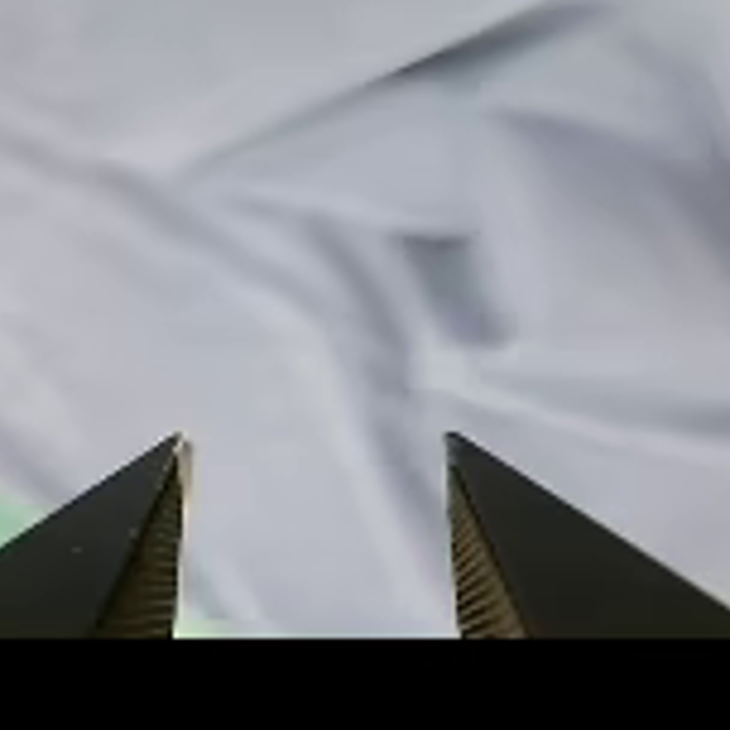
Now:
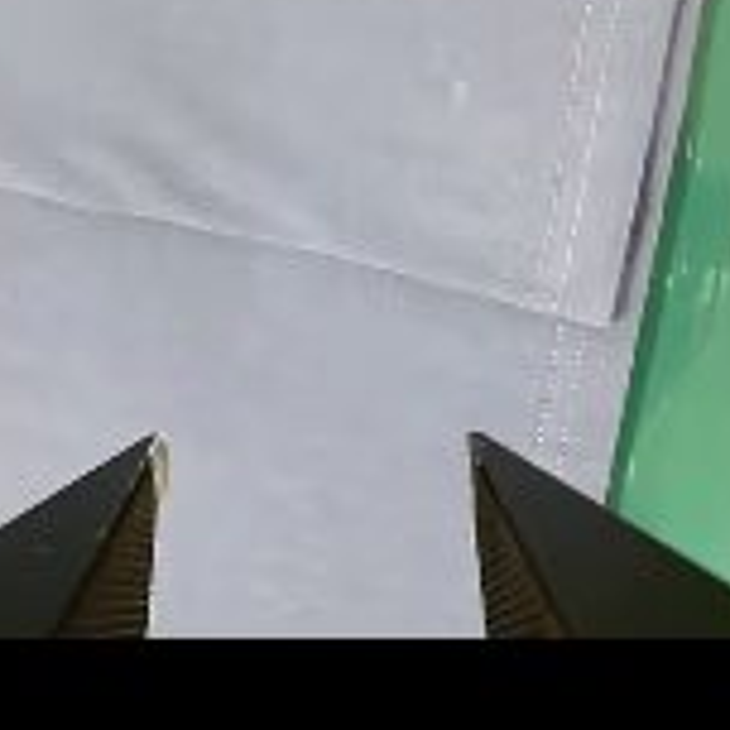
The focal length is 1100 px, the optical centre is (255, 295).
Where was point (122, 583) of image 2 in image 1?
on the gripper
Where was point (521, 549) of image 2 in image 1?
on the gripper
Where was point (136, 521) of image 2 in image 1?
on the gripper
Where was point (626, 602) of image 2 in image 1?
on the gripper
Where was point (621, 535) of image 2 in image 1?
on the gripper
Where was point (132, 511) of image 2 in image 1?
on the gripper
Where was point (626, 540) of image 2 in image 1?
on the gripper
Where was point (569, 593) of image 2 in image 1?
on the gripper
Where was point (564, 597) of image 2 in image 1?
on the gripper
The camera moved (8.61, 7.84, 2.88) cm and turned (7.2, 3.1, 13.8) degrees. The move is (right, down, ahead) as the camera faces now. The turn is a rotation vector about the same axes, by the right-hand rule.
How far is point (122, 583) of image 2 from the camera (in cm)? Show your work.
Same point in image 1: it moves with the camera, so can't triangulate
Estimated depth ≈ 14.4 cm
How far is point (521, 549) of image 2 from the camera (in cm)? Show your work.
Same point in image 1: it moves with the camera, so can't triangulate
Estimated depth ≈ 13.5 cm
